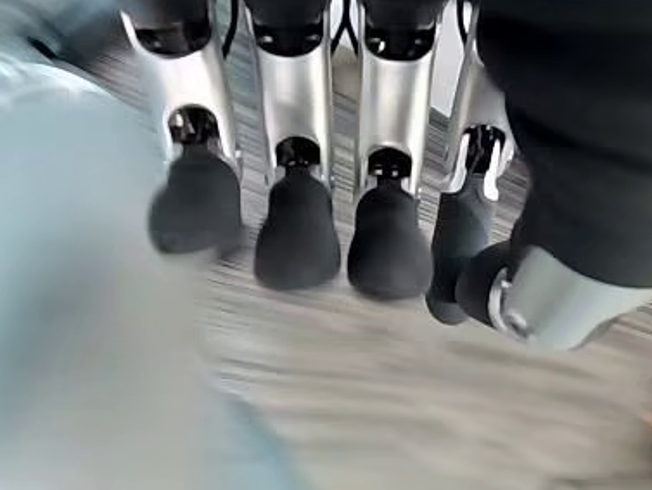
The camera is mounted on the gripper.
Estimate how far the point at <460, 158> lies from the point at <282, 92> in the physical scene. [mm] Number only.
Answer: 52
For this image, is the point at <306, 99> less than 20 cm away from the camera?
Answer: yes
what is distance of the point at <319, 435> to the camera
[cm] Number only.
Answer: 94.7
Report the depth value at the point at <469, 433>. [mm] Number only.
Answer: 1158
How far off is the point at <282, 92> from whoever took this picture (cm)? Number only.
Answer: 12.9
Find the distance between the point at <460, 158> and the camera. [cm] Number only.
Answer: 14.7
